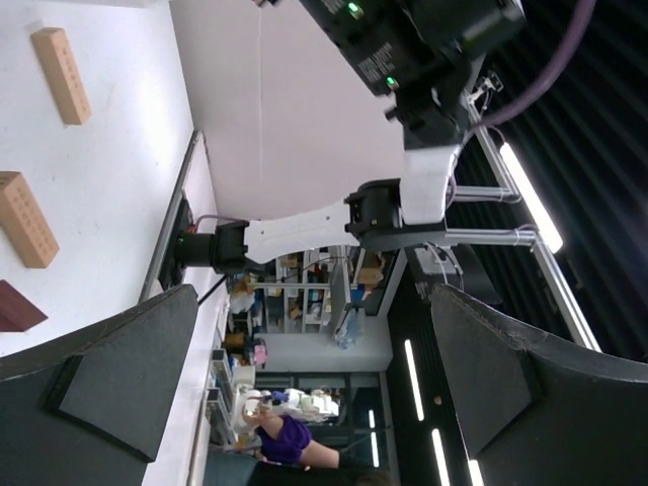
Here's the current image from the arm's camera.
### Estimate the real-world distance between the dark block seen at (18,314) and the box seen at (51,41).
213 mm.

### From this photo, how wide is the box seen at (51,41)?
26 mm.

